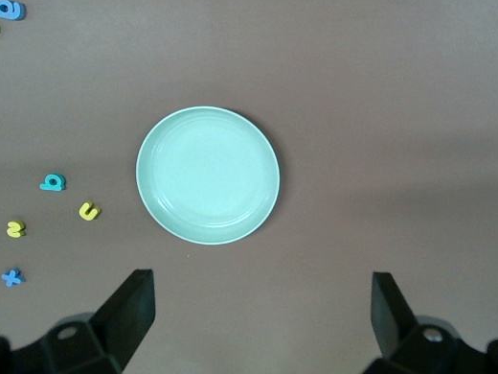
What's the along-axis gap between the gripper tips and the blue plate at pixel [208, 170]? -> 14.4in
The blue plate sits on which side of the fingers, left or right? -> left
